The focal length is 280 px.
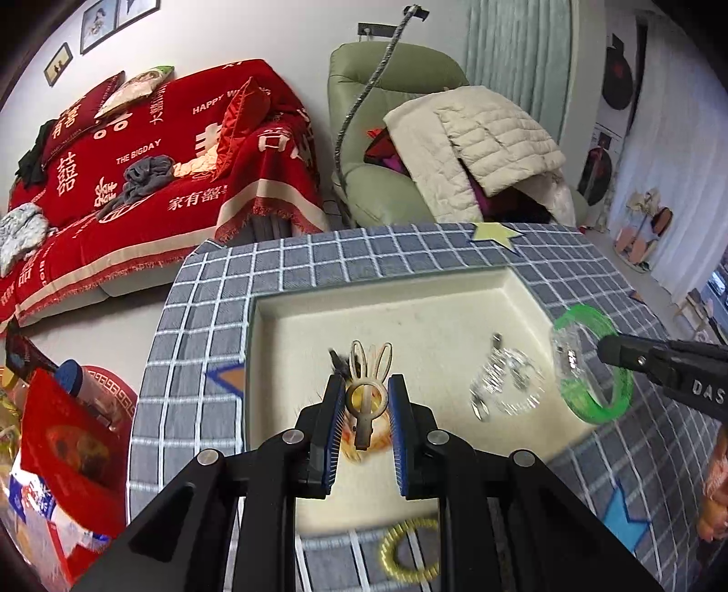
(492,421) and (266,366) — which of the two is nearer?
(492,421)

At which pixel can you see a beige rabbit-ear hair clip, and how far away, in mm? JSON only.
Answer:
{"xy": [367, 387], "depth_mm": 124}

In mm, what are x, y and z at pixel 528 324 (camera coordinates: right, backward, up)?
(184, -282, -15)

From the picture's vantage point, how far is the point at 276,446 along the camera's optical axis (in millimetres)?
69

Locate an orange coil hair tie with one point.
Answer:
[381, 438]

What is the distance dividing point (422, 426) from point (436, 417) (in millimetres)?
143

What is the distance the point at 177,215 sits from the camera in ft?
2.479

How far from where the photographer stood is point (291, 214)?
0.828 m

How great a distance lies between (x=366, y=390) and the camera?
12.4cm

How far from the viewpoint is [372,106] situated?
36.84 inches

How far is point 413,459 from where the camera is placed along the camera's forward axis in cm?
6.9

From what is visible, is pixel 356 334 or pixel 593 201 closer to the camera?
pixel 356 334

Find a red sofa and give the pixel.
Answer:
(137, 160)

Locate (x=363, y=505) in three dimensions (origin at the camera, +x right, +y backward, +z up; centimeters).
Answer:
(-0.3, -16.5, -13.7)

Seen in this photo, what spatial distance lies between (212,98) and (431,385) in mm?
1551

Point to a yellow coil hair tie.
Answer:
(410, 551)

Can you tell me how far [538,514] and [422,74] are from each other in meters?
1.452

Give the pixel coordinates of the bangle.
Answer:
[592, 364]

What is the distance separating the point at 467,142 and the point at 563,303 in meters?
0.471

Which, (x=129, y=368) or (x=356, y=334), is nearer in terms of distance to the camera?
(x=356, y=334)

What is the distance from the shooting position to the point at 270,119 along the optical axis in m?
0.979

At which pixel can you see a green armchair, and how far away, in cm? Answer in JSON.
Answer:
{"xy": [368, 110], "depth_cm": 93.6}

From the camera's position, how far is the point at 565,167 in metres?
1.025
